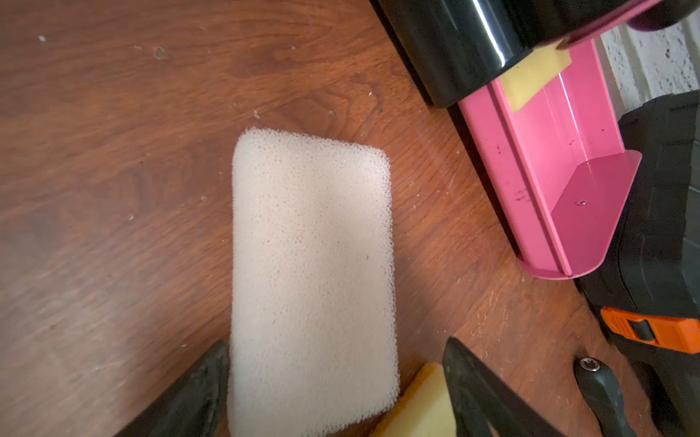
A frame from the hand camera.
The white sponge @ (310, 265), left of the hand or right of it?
left
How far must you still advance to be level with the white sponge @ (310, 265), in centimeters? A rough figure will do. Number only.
2
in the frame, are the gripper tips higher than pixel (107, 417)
yes
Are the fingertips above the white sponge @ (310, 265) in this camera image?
no
